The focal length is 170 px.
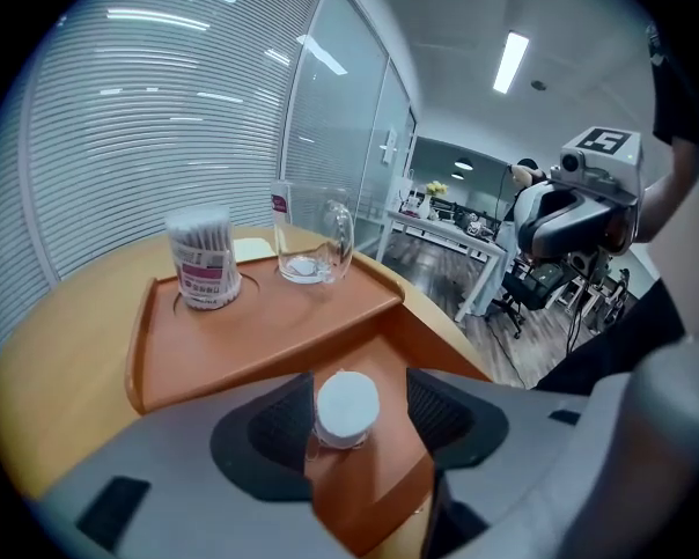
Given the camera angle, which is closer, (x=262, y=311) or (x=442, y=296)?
(x=262, y=311)

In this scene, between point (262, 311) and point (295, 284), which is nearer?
point (262, 311)

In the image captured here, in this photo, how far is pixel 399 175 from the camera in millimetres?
2766

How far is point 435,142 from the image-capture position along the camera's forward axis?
2.661m

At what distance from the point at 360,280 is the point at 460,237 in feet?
4.303

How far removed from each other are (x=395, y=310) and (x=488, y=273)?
149.7 cm

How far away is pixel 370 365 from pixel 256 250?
12.28 inches

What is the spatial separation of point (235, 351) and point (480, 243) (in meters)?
1.505

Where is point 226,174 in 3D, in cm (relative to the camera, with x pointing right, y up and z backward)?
(-53.6, 45.6, -60.4)

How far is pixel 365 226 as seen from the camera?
7.423ft

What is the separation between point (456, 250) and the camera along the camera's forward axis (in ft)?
11.694

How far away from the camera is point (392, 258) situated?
2456mm

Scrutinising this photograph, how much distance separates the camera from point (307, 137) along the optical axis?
868 millimetres

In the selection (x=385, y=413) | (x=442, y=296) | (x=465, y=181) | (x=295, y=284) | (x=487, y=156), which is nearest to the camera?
(x=385, y=413)

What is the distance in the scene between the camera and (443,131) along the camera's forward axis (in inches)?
93.14

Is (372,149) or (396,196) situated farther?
(372,149)

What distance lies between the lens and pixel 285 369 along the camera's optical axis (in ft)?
0.383

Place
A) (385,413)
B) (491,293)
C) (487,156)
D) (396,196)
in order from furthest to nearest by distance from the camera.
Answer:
(487,156), (491,293), (396,196), (385,413)

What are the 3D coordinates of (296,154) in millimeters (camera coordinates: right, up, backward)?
(-310, 726, -871)

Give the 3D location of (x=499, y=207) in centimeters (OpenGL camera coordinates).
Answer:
(356.2, 173.8, -320.1)

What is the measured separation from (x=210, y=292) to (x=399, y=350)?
0.663 feet

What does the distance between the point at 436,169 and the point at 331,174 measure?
377.7cm

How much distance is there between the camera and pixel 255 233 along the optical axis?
1.603 feet
